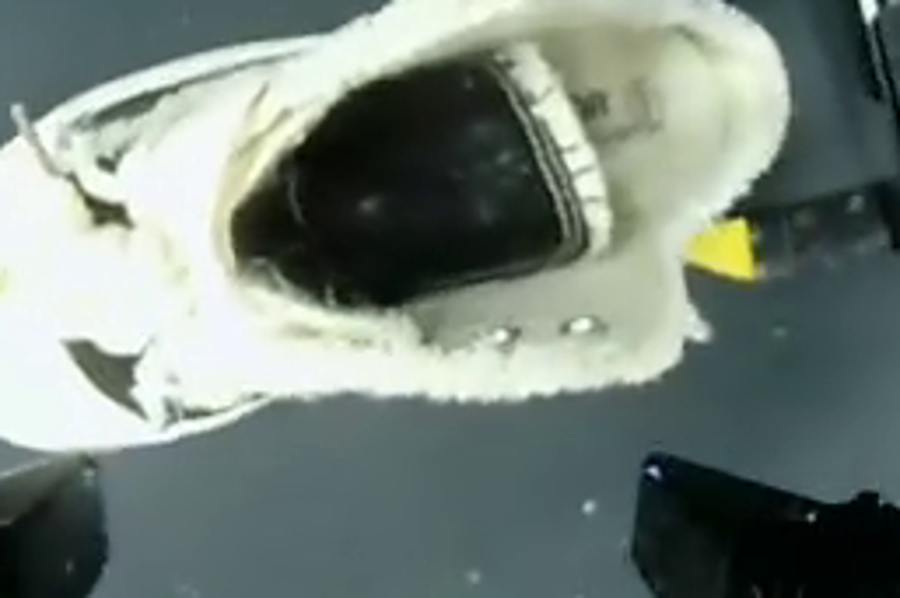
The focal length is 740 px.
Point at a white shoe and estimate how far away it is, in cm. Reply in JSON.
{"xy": [442, 201], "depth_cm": 15.9}
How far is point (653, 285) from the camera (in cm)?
15.9
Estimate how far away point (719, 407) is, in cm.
25.8
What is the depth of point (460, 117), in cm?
15.9
